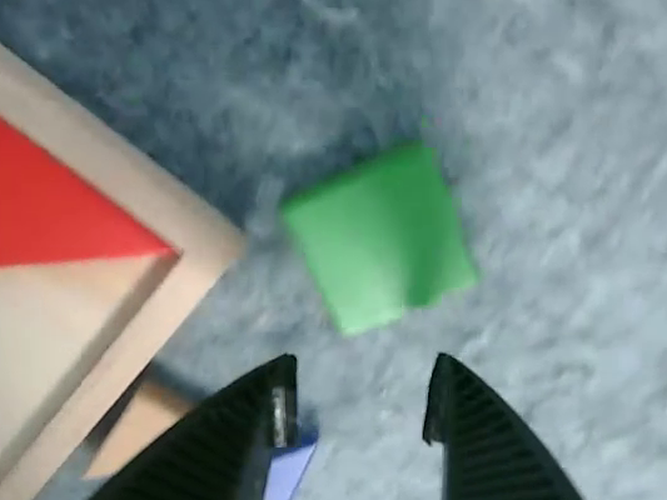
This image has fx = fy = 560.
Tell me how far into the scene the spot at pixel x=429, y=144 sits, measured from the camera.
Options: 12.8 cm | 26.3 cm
12.8 cm

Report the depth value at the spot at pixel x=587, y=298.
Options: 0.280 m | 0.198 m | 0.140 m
0.140 m

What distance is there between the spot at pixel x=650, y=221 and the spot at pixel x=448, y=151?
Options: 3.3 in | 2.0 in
2.0 in

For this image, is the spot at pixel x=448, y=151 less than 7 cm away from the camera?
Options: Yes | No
No

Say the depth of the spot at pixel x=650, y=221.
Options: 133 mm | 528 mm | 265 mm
133 mm

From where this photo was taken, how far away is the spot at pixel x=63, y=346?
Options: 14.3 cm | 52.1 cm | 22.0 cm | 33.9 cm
14.3 cm

